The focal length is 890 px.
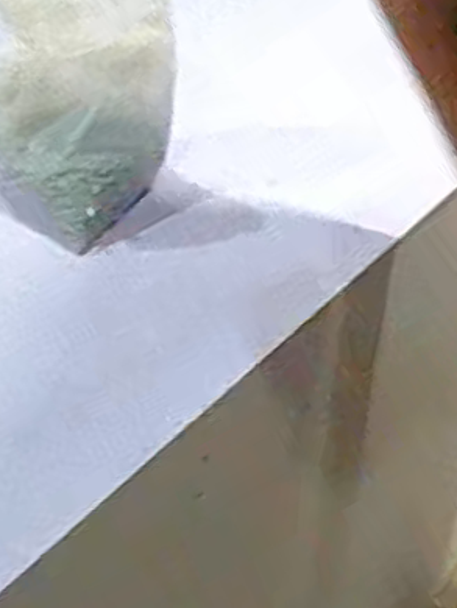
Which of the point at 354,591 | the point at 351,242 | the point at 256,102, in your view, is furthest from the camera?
the point at 354,591

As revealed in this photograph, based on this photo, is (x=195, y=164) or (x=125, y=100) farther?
(x=195, y=164)

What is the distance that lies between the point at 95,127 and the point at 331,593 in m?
0.65

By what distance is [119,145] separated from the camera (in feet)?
1.86

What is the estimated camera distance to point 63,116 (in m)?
0.57

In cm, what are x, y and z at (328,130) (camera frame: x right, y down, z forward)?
(8.4, -14.6, 73.2)

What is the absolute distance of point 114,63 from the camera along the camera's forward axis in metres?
0.56

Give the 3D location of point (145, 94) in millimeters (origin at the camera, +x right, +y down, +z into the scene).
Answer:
(-55, -138, 575)

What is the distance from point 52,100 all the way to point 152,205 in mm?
94

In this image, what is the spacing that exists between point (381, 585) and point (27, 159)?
2.198 feet

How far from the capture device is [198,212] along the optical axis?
58.3cm

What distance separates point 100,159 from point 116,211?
3.6 centimetres

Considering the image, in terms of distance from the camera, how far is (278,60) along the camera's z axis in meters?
0.69

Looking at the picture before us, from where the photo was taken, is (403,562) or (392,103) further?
(403,562)

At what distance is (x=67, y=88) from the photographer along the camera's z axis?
55.8cm

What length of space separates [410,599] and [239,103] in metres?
0.60

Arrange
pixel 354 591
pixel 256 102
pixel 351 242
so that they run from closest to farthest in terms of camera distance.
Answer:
pixel 351 242
pixel 256 102
pixel 354 591

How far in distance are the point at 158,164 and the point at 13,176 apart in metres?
0.09

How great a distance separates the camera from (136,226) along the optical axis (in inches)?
22.55

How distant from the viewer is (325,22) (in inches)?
27.15

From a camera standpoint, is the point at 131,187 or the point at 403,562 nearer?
the point at 131,187

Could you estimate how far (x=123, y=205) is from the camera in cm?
57.5

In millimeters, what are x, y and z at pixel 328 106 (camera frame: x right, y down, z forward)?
(83, -165, 725)
